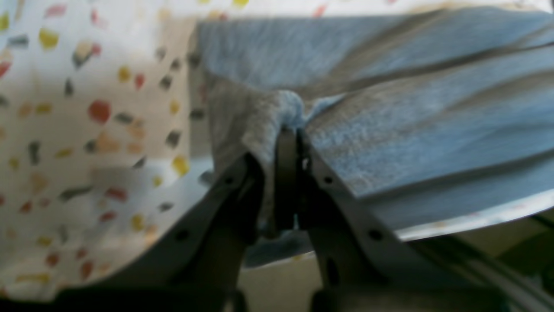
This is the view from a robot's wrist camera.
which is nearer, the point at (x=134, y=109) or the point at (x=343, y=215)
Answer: The point at (x=343, y=215).
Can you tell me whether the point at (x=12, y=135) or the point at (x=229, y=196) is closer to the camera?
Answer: The point at (x=229, y=196).
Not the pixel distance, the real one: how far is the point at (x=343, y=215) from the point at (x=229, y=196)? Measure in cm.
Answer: About 3.8 cm.
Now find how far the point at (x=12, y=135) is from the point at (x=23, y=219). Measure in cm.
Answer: About 5.7 cm.
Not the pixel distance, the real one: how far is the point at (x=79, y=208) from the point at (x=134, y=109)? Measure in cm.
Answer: About 8.1 cm.
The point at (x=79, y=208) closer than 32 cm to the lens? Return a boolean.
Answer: True
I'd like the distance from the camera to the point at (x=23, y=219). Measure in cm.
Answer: About 15.6 cm.
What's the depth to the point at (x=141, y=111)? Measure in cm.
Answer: About 16.1 cm.
